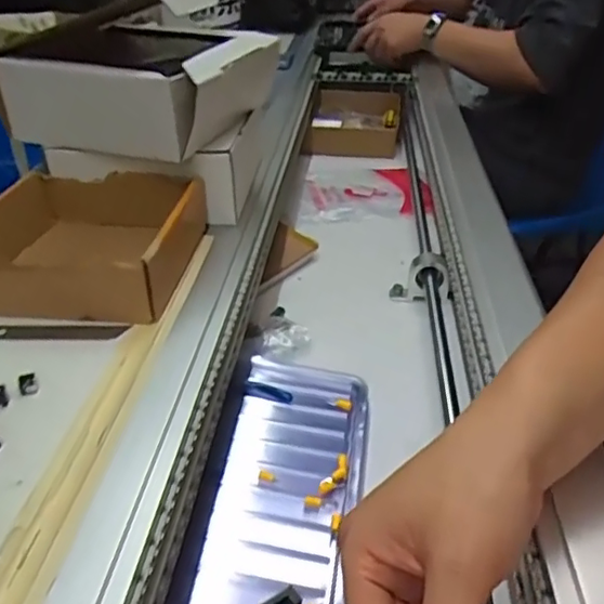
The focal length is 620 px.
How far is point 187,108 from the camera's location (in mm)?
472

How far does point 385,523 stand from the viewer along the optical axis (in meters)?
0.261

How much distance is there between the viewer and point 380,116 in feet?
3.780

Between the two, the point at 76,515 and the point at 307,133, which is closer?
the point at 76,515

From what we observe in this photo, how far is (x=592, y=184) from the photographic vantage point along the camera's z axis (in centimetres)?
126.2

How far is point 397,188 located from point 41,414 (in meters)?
0.655

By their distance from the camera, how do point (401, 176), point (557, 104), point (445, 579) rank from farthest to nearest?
point (557, 104), point (401, 176), point (445, 579)

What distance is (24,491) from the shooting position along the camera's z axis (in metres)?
0.313

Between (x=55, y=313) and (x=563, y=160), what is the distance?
1.084 m

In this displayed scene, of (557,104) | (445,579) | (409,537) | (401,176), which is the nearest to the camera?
(445,579)

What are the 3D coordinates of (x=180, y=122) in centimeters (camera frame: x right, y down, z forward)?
(-9.5, -13.9, 47.9)

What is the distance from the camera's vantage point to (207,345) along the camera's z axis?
0.425m

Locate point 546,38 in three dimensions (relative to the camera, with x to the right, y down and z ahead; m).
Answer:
(0.378, -0.408, 0.956)

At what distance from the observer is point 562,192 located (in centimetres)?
129.3

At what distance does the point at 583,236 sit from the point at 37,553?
119.1cm

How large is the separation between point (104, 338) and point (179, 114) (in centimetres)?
18.1

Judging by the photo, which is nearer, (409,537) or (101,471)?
(409,537)

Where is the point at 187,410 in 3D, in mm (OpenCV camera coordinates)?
(-68, 64, 366)

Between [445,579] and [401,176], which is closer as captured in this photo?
[445,579]

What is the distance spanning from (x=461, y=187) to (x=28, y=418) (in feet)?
1.469

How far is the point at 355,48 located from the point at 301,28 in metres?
0.249

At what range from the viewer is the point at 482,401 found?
0.282m

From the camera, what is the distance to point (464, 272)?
509 mm
